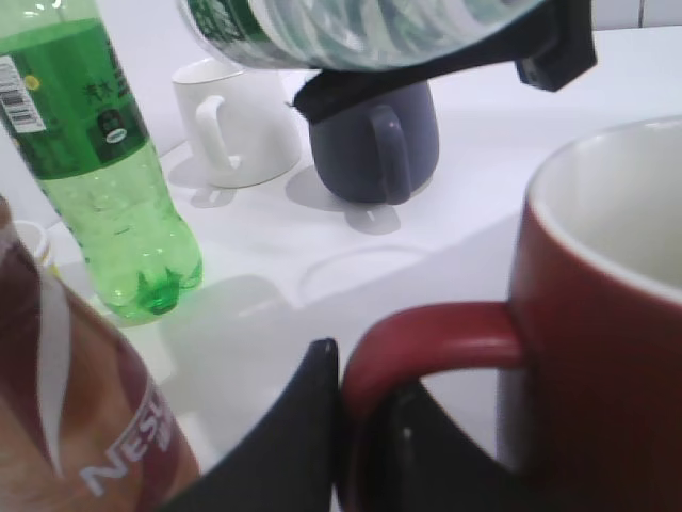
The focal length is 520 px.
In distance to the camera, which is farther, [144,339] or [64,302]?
[144,339]

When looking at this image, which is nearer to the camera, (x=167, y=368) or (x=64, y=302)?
(x=64, y=302)

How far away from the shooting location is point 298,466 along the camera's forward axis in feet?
0.233

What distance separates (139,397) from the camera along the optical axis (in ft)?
0.511

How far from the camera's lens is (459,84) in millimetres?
532

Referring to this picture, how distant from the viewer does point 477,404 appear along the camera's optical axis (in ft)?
0.688

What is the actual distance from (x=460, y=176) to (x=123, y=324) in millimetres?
239

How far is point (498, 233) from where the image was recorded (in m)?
0.305

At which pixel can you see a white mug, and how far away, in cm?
[234,124], 39.5 cm

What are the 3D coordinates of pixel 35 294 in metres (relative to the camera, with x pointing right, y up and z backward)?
(-0.077, -0.014, -0.133)

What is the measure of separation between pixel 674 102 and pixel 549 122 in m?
0.091

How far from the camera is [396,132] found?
0.304m

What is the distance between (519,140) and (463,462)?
1.200 ft

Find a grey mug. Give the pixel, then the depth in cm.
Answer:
[378,143], 30.7 cm

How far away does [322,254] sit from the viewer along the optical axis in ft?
1.055

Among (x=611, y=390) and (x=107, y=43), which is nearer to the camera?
(x=611, y=390)

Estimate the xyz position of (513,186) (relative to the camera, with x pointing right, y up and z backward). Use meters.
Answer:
(0.113, 0.034, -0.346)

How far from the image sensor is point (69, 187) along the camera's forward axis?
0.253m

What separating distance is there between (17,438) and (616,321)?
0.445ft
